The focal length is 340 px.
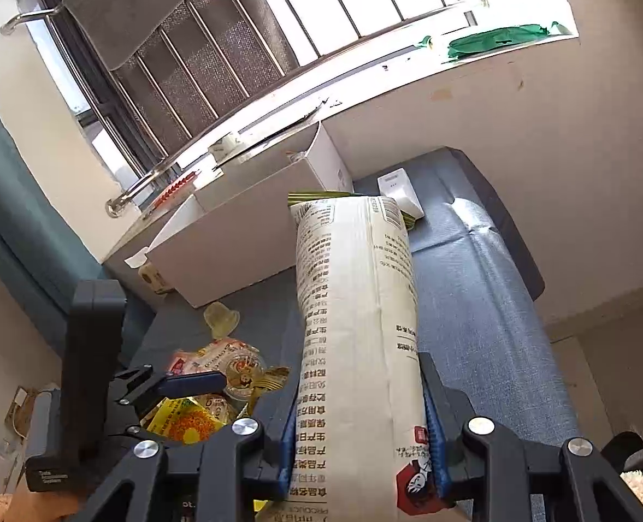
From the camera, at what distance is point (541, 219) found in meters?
0.546

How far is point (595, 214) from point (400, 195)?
1.568 ft

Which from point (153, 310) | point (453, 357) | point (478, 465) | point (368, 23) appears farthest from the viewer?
point (153, 310)

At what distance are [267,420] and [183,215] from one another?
1.836 feet

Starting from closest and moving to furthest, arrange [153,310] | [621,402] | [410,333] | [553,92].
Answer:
[410,333] < [553,92] < [621,402] < [153,310]

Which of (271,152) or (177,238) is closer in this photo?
(177,238)

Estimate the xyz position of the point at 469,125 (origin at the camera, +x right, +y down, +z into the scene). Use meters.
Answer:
(0.233, -0.224, 0.474)

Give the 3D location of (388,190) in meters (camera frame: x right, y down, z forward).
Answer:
(0.086, -0.093, 0.426)

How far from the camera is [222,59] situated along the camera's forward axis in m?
0.859

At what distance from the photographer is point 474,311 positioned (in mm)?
238

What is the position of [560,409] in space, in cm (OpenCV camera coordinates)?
(14.0, 8.9, 14.8)

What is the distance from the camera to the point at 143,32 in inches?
30.13

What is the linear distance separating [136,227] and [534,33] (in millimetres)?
1032

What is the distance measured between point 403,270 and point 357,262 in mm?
17

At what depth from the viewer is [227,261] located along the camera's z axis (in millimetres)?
442

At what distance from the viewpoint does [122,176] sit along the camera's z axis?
102.3cm

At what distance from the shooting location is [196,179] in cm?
82.0

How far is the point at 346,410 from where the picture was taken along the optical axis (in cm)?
7.9

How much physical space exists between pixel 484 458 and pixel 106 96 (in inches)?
57.13

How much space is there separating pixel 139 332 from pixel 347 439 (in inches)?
34.94

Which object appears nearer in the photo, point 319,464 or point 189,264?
point 319,464

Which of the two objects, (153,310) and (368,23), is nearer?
(368,23)

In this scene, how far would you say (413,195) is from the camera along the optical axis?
1.282ft
